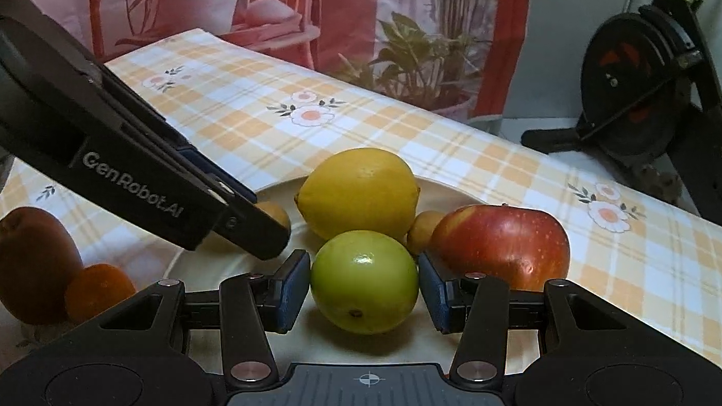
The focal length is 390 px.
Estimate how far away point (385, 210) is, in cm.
18.5
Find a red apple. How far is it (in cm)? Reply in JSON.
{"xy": [521, 246], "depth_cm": 14.4}
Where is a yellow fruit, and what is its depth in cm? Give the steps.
Position in the image: (361, 188)
Opposite edges: (298, 194), (418, 192)
Size in pixels = sqrt((418 - 298)**2 + (194 - 192)**2) = 120 px
Actual size ~ 6.3 cm
Distance from the camera = focal length * actual size / size in pixels = 390 * 6.3 / 120 = 20.5 cm
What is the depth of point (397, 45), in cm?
76.0
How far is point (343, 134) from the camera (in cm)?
32.4
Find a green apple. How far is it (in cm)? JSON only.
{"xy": [363, 274], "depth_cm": 12.9}
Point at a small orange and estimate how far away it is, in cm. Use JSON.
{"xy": [97, 288], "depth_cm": 14.8}
